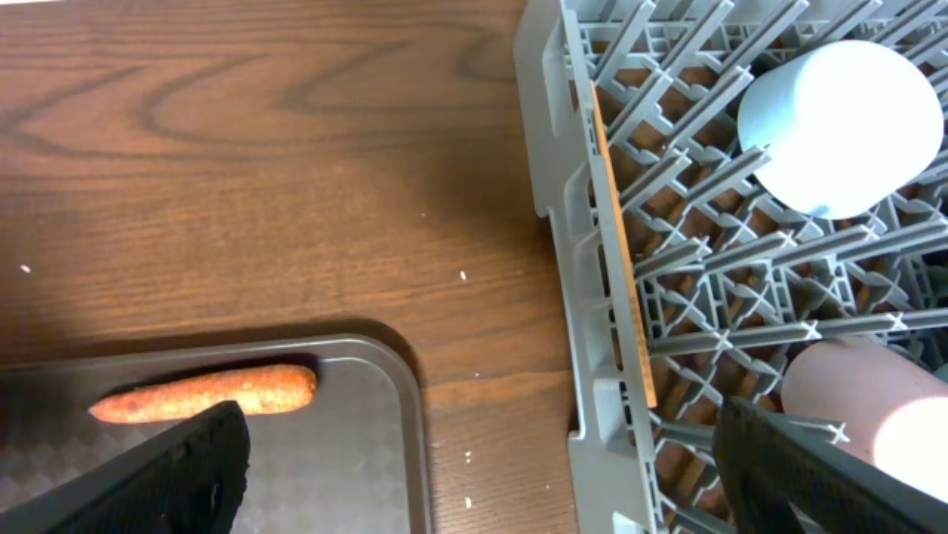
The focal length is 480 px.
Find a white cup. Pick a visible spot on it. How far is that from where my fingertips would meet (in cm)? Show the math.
Where the fingertips would meet: at (468, 441), depth ≈ 9.5 cm
White cup: at (840, 110), depth ≈ 28.7 cm
Ahead = object depth - fingertip depth = 28.7 - 9.5 = 19.2 cm
Right of the fingertips ≈ 22.4 cm
Down from the fingertips ≈ -12.8 cm
Total distance = √(ahead² + right² + down²) = √(19.2² + 22.4² + (-12.8)²) = 32.2 cm
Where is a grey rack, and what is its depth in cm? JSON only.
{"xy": [765, 279], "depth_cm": 34.6}
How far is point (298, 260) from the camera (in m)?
0.336
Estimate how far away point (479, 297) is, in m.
0.342
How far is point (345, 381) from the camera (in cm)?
31.7
